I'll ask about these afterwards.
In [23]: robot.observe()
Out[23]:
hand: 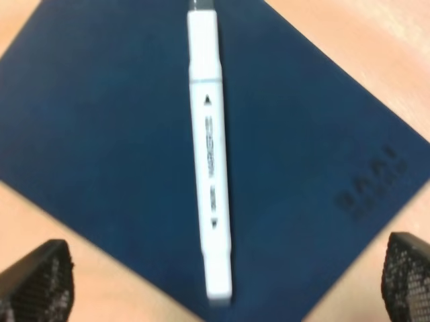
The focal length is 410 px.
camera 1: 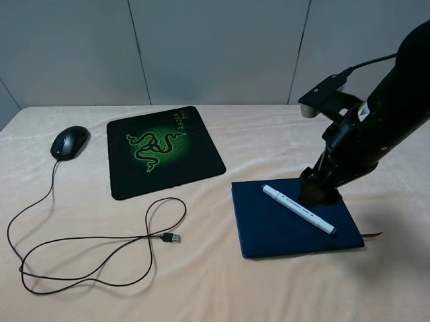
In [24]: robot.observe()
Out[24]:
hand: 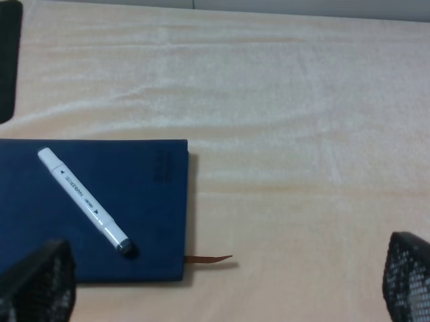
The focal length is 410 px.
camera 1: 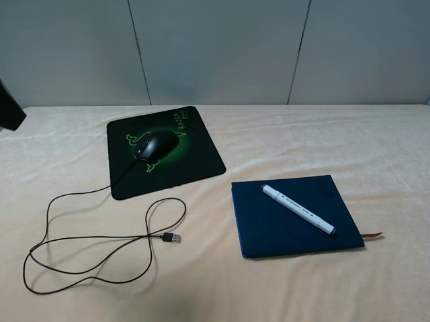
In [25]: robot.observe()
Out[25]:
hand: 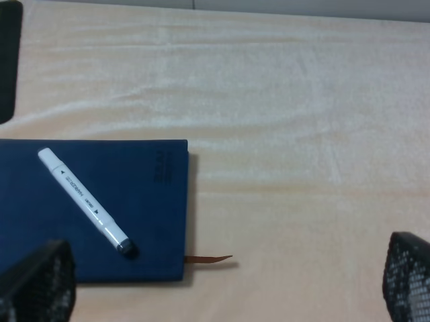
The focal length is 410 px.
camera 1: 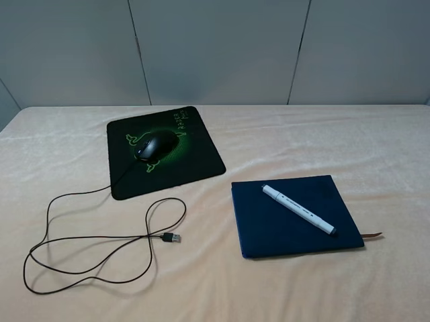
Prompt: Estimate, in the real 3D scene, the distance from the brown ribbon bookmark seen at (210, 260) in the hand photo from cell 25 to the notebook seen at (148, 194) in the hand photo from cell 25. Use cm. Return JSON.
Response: {"result_cm": 8.9}

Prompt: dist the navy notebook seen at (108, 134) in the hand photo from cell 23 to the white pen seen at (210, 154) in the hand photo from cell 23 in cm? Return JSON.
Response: {"result_cm": 5.3}

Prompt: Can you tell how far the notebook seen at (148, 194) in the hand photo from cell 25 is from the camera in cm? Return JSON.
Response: {"result_cm": 40.5}

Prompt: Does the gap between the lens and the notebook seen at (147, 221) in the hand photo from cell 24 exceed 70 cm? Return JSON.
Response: {"result": false}

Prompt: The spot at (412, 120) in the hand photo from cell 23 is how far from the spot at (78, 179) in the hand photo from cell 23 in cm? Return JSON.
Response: {"result_cm": 18.0}

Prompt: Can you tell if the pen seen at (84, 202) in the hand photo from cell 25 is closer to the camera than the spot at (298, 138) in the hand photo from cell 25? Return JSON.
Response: {"result": true}

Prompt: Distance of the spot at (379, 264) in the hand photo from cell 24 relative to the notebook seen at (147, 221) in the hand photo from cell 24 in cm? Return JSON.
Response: {"result_cm": 21.8}

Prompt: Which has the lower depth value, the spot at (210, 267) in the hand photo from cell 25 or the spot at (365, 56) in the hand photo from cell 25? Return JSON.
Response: {"result": "spot at (210, 267) in the hand photo from cell 25"}

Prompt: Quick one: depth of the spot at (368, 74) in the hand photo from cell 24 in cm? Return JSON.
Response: {"result_cm": 54.7}

